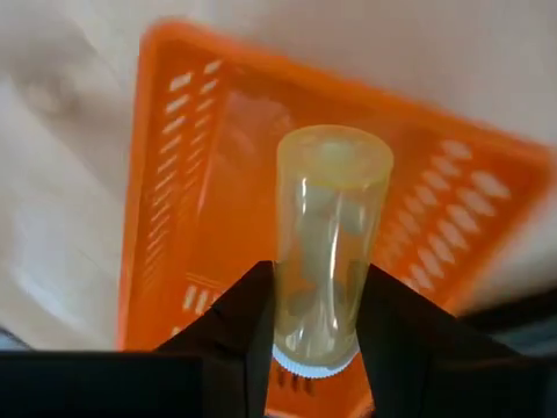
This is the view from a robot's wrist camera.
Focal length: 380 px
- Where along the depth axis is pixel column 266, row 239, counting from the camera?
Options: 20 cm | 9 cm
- 20 cm
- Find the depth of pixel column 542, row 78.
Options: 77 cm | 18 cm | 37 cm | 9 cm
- 18 cm
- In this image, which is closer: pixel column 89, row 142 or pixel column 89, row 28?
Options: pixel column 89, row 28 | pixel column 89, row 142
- pixel column 89, row 28
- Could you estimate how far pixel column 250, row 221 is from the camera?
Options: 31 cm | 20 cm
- 20 cm
